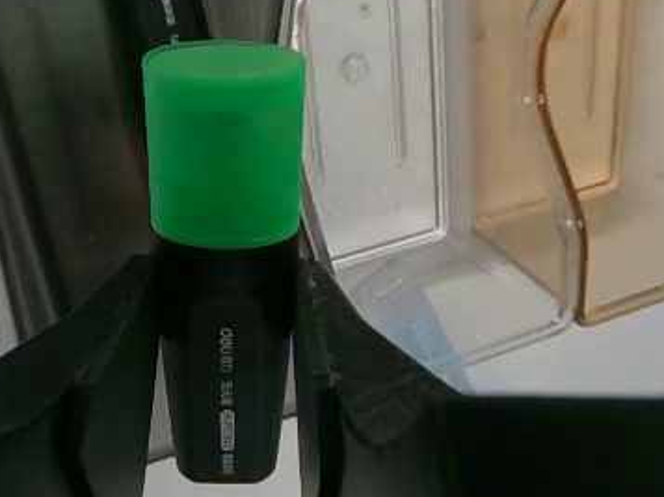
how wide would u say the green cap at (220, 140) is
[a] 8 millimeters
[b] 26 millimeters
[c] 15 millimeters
[b] 26 millimeters
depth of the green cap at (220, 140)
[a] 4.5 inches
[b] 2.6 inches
[a] 4.5 inches
